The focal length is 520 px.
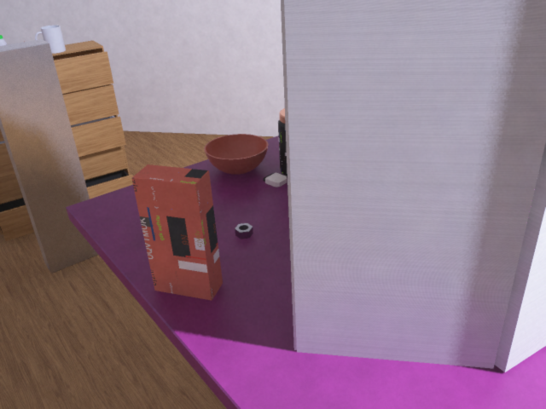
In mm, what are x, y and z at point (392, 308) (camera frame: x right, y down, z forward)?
(132, 114, 566)

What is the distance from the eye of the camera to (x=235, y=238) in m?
0.847

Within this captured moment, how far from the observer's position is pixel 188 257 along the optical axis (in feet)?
2.249

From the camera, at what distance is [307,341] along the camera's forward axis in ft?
2.005

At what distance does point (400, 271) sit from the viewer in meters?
0.540

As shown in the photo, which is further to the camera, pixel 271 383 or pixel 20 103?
pixel 20 103

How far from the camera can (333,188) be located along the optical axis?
504 millimetres

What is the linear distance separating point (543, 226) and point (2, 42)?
252.5cm

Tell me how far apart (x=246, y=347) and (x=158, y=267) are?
0.173m

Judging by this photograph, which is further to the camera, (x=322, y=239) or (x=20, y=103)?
(x=20, y=103)

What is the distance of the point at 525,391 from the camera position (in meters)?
0.557

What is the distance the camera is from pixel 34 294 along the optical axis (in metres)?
2.203

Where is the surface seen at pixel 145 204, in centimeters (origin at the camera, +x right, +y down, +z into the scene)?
(-16.4, -0.1, 66.2)

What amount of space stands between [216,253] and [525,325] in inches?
15.22

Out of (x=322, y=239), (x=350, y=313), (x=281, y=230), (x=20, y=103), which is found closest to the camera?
(x=322, y=239)

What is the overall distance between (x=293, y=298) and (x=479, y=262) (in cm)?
20.2

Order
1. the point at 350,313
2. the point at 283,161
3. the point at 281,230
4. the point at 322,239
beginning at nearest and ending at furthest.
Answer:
1. the point at 322,239
2. the point at 350,313
3. the point at 281,230
4. the point at 283,161

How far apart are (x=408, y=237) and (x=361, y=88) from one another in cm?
16.2

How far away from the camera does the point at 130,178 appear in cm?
279.8

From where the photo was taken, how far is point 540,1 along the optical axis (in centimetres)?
39.5

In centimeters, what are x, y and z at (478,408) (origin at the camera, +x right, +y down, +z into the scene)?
(21.6, 21.5, 54.2)

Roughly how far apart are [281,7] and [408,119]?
146 millimetres
